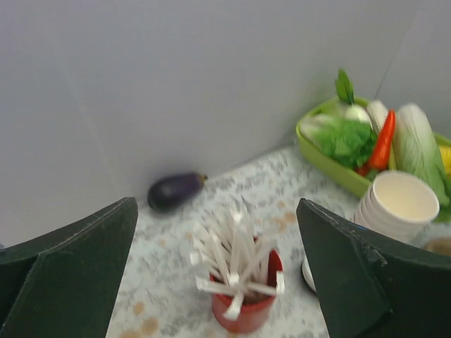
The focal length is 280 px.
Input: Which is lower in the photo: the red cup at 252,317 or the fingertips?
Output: The red cup at 252,317
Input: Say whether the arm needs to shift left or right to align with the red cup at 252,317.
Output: Right
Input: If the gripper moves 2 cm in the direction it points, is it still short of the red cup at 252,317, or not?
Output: Nope
